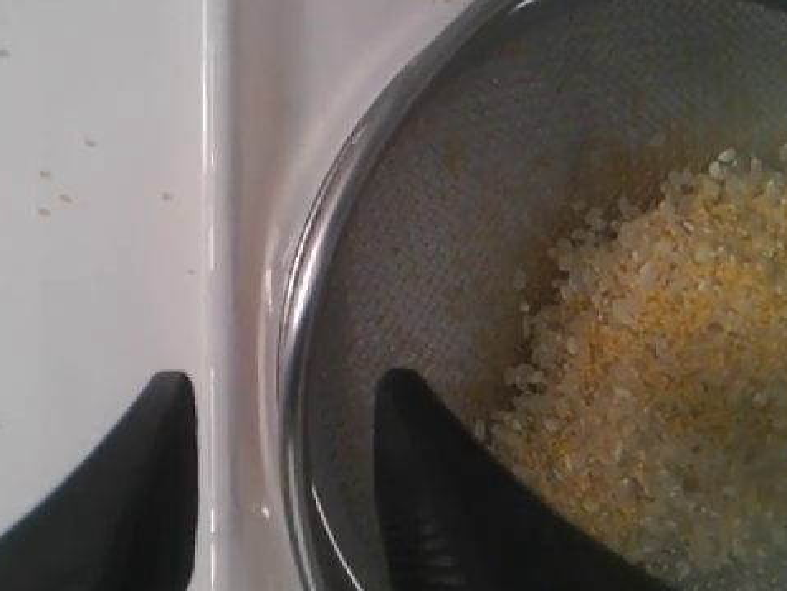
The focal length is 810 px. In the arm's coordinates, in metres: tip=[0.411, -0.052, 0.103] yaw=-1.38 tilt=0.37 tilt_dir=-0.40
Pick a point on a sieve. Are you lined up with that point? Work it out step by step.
Sieve: at (657, 25)
Spot straight below the gripper: (210, 326)
Offset right in the picture ~ 0.110 m
Offset up in the picture ~ 0.074 m
Picture right, in the arm's axes = (cos(yaw), sin(yaw)) = (cos(-1.38), sin(-1.38)) = (0.190, -0.982)
Picture up, in the arm's axes = (-sin(yaw), cos(yaw)) = (0.982, 0.190)
Move = offset right * picture right + offset up * picture up = 0.110 * (0.190, -0.982) + 0.074 * (0.982, 0.190) = (0.094, -0.094) m
New position = tip + move = (0.411, -0.052) + (0.094, -0.094) = (0.505, -0.146) m
Length of the move = sqrt(0.094**2 + (-0.094)**2) = 0.133 m
Lined up (within 0.02 m)? 0.133 >= 0.02, so no
